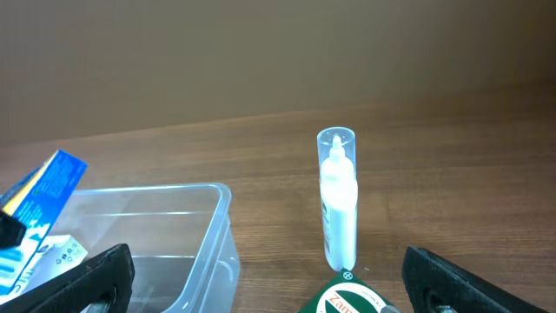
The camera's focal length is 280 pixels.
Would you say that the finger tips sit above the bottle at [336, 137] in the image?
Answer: No.
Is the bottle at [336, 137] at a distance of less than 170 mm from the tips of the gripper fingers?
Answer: Yes.
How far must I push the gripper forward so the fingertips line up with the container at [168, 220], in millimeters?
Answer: 171 mm.
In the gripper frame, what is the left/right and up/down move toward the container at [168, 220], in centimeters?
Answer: Left 11.4 cm, down 11.6 cm.
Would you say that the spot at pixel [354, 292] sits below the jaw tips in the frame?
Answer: Yes.
